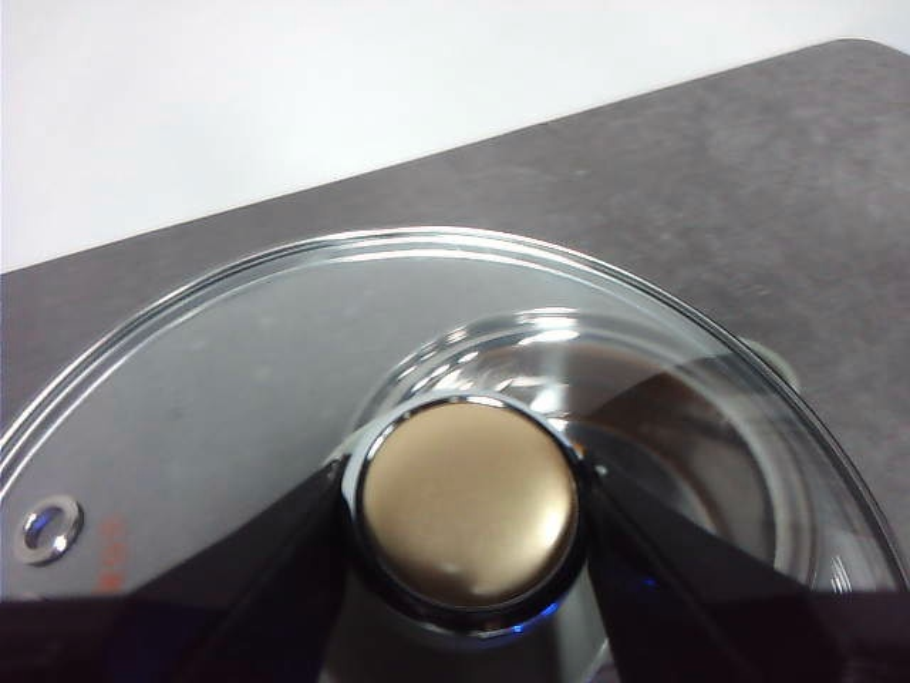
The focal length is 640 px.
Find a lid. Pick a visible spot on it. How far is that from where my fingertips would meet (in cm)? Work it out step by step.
Where the fingertips would meet: pixel (465, 473), depth ~ 13.3 cm
Lid: pixel (209, 404), depth ~ 18.0 cm
Ahead = object depth - fingertip depth = 18.0 - 13.3 = 4.7 cm
Right of the fingertips ~ -7.1 cm
Down from the fingertips ~ -1.0 cm
Straight-line distance = sqrt(ahead**2 + right**2 + down**2) = sqrt(4.7**2 + (-7.1)**2 + (-1.0)**2) = 8.6 cm
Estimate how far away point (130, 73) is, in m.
0.634
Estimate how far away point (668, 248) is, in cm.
66.9
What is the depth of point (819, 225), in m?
0.679
